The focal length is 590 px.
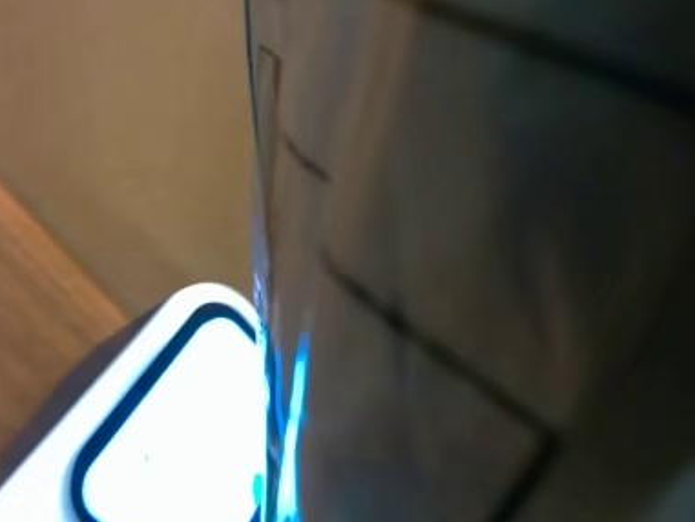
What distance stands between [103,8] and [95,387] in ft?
0.475

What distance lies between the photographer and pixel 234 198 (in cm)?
25.5

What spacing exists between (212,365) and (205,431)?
0.073 feet

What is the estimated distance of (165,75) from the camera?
0.233 m

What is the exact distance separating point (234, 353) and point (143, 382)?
0.122 feet

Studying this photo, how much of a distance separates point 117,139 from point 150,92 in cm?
2.7

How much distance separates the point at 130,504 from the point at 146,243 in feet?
0.432

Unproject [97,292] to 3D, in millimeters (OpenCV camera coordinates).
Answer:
(-122, 16, 287)

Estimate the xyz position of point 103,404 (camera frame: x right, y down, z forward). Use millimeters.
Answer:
(-72, 42, 174)

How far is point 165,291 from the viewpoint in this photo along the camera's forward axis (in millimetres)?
283

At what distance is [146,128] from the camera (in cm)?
24.5

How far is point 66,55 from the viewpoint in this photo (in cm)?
23.4

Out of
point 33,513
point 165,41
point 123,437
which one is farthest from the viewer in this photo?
point 165,41

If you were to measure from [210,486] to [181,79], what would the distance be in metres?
0.152

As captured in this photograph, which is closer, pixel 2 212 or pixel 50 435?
pixel 50 435

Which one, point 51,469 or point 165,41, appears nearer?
point 51,469

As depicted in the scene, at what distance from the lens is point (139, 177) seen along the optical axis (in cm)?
25.6

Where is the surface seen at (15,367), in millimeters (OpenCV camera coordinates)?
(-133, 43, 234)

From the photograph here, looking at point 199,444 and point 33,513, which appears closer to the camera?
point 33,513

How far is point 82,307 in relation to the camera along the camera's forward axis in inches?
10.85

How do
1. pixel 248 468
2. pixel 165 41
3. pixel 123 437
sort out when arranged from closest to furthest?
pixel 123 437 < pixel 248 468 < pixel 165 41

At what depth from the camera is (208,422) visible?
19.8cm

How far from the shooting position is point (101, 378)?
0.177 m
